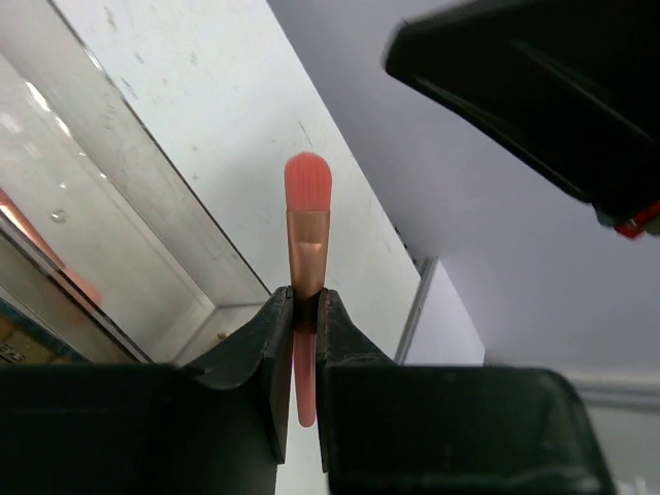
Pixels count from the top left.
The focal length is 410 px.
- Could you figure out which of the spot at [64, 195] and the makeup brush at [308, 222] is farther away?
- the spot at [64, 195]
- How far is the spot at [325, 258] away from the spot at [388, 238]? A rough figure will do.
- about 36 centimetres
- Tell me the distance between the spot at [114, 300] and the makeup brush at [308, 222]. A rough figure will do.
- about 16 centimetres
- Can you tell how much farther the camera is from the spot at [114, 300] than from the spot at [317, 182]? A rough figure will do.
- about 10 centimetres
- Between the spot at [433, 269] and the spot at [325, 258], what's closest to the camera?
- the spot at [325, 258]
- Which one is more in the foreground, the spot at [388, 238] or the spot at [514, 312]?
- the spot at [388, 238]
